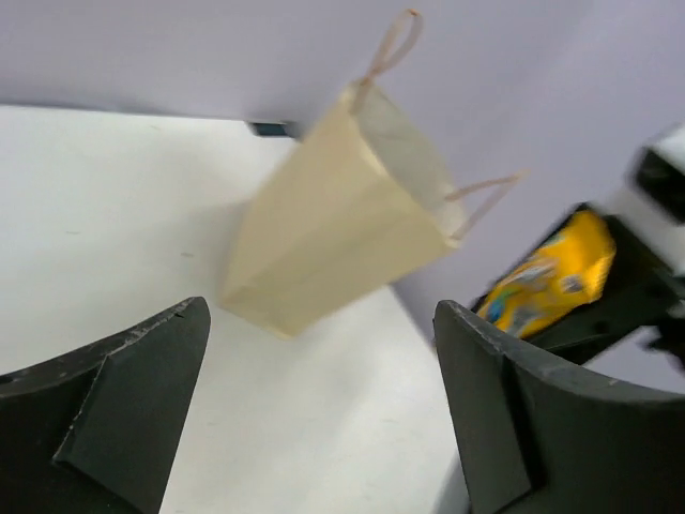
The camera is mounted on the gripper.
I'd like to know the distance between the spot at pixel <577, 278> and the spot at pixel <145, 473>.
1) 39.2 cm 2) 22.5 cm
2
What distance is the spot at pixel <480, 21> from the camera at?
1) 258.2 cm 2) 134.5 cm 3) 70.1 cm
3
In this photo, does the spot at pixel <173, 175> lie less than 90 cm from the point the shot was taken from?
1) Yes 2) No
1
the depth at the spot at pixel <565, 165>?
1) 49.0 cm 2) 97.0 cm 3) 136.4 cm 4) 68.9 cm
4
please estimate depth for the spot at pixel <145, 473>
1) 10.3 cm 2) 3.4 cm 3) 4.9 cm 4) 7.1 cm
1
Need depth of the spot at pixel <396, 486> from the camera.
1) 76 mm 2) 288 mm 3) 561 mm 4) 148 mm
3
